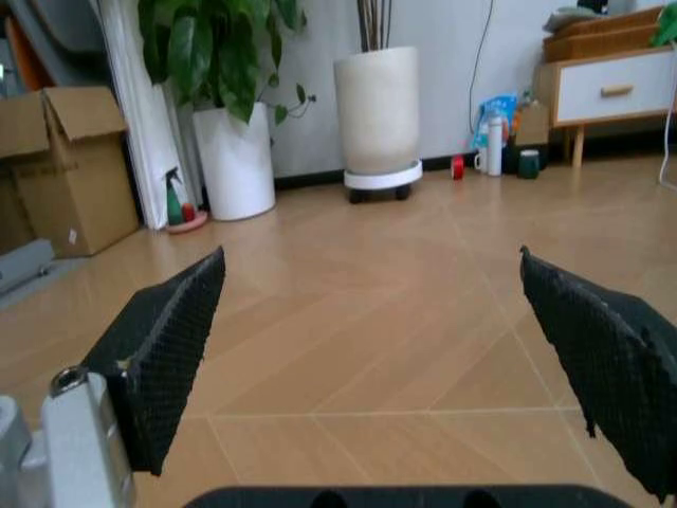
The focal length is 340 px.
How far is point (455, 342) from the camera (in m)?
0.74
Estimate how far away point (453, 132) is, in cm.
203.1
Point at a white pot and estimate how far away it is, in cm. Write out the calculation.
Pixel: (234, 147)
Opposite edges: (202, 167), (269, 158)
Size in pixels = sqrt((269 - 202)**2 + (167 - 158)**2) = 68 px
Actual size ~ 34.0 cm
Depth = focal length * actual size / size in pixels = 340 * 34.0 / 68 = 170.0 cm
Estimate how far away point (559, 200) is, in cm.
138.4
